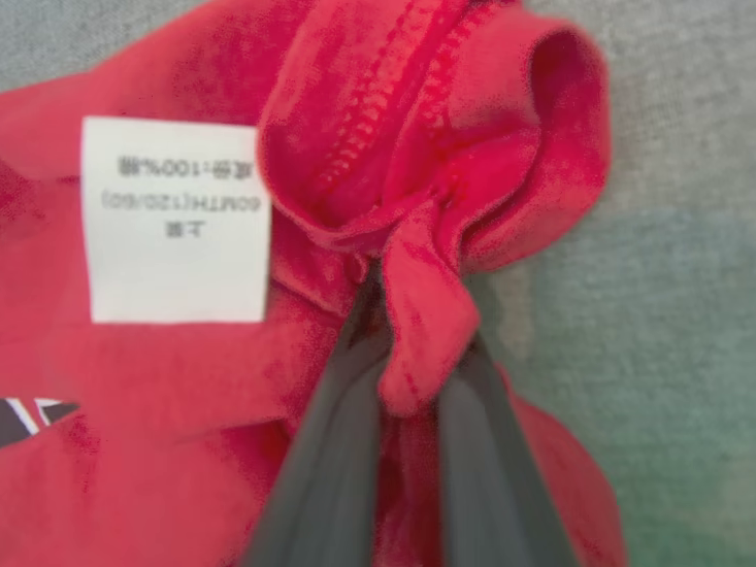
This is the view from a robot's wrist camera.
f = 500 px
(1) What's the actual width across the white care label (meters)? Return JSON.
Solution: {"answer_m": 0.027}
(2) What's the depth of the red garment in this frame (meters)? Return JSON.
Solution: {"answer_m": 0.078}
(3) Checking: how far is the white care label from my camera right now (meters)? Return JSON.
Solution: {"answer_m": 0.076}
